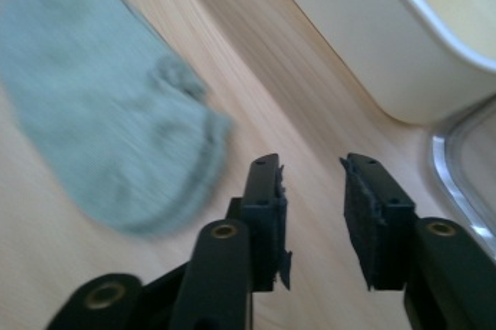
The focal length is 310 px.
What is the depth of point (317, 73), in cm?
17.0
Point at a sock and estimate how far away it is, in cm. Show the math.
Pixel: (105, 129)
Endpoints: (38, 148), (172, 50)
Span in the image = sqrt((172 - 38)^2 + (148 - 50)^2) = 166 px
Actual span: about 8.7 cm
Distance from the camera = focal length * actual span / span in the image = 310 * 8.7 / 166 = 16.2 cm
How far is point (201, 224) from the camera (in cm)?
15.6
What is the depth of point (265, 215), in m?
0.07
